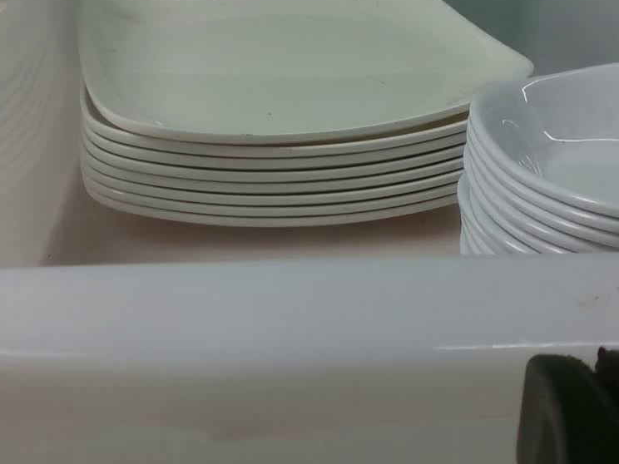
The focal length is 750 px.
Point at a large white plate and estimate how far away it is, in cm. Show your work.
Pixel: (323, 54)
Edge pixels: (83, 70), (497, 40)
Size in pixels = sqrt((497 - 83)**2 + (70 - 40)**2) = 415 px
True size ~ 23.8 cm
Distance from the camera = focal length * true size / size in pixels = 750 * 23.8 / 415 = 43.0 cm
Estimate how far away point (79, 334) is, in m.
0.142
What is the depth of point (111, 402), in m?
0.142
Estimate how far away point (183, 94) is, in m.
0.426
